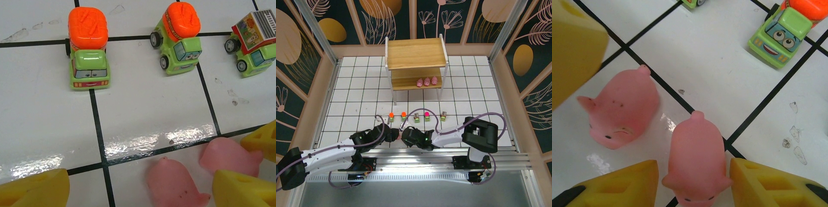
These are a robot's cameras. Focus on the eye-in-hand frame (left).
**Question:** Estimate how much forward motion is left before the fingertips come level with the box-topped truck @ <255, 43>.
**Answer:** around 10.9 cm

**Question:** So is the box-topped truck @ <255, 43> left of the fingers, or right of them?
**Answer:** right

